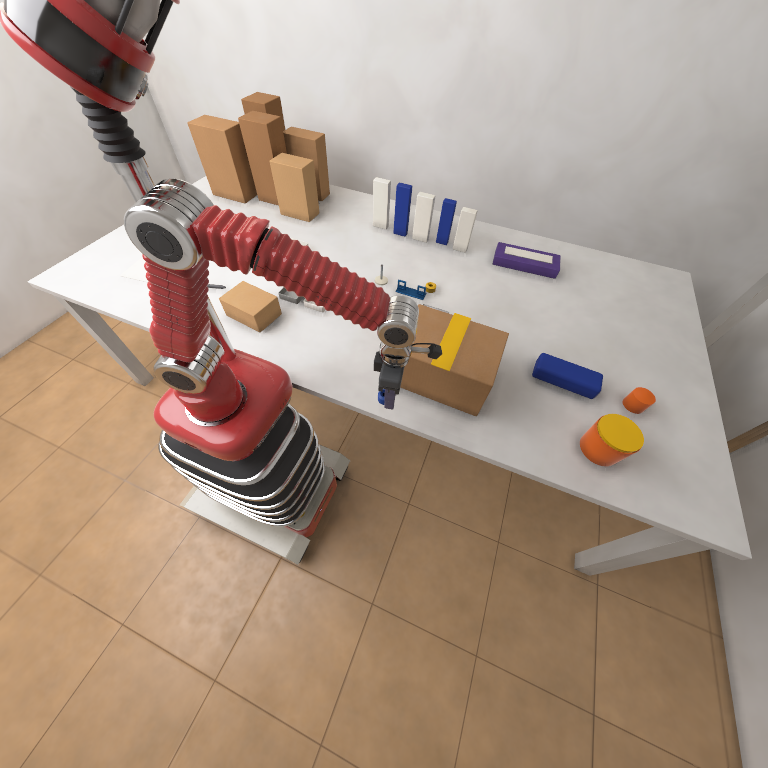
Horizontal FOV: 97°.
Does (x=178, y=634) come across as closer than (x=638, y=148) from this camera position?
Yes

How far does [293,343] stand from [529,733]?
1.67 meters

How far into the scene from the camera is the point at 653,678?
1.32 m

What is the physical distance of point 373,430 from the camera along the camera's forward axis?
1.90 metres

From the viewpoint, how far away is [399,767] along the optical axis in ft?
3.78

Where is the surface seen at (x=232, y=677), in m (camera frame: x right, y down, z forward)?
(-0.573, 1.110, 1.268)

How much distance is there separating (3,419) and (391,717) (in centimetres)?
243.6

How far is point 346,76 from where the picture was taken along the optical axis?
6.057 ft

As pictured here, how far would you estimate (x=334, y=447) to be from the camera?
6.006 ft

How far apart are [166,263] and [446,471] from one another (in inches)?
61.28

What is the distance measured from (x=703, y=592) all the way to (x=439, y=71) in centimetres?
275.5

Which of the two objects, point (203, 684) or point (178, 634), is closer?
point (203, 684)

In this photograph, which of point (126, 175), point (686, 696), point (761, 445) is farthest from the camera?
point (761, 445)

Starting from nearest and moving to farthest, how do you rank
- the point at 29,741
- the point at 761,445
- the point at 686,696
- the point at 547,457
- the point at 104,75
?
the point at 104,75
the point at 547,457
the point at 29,741
the point at 686,696
the point at 761,445

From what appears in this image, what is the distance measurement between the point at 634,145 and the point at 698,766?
2530 millimetres

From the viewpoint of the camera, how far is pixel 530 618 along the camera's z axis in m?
1.42

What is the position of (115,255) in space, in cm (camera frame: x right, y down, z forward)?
(-123.6, -59.1, 154.3)

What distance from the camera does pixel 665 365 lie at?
1287mm

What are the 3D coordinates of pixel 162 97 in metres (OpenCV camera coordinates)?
(-1.555, -2.011, 2.354)

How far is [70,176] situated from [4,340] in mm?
1102

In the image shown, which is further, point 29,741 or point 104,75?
point 29,741

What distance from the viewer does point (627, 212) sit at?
181.6 cm

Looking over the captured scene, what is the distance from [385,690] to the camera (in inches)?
49.77
